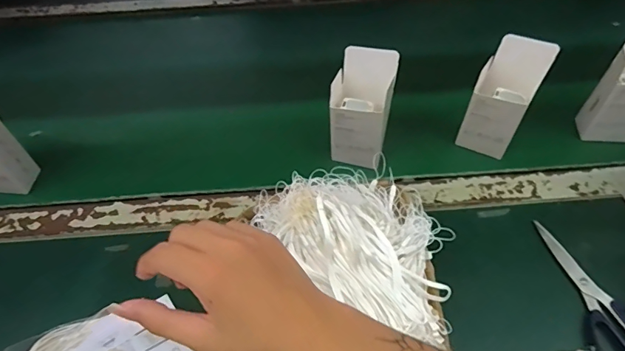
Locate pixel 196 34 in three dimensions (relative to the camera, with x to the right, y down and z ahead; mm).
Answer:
(-197, -241, 742)

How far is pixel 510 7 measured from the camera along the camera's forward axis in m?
0.761

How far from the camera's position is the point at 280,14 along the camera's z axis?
778 mm

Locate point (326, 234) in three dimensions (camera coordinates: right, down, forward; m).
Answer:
(0.013, 0.057, 0.416)

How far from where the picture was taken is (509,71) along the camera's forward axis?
1.668 feet

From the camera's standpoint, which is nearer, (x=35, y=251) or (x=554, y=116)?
(x=35, y=251)

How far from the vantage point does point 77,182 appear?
0.616m

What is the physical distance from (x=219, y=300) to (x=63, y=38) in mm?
671

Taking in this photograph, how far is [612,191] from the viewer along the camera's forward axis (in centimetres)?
54.1

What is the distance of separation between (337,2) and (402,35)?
0.485ft

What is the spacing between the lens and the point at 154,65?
69.0cm

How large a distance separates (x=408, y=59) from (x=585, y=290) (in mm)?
402

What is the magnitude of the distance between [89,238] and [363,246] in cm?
33.4

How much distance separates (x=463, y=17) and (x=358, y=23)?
17.9cm

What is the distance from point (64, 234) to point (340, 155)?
1.154 ft

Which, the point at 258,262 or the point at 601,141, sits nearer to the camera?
the point at 258,262

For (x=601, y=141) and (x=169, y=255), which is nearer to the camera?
(x=169, y=255)

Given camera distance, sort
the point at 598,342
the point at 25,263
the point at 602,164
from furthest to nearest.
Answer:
the point at 602,164
the point at 25,263
the point at 598,342

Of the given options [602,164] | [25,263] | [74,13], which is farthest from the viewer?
[74,13]

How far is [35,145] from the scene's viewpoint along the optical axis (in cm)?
62.1

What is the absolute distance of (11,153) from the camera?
1.728ft

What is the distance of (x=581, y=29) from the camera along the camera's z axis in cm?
72.2

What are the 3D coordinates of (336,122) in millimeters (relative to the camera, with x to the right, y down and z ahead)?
(29, -64, 528)
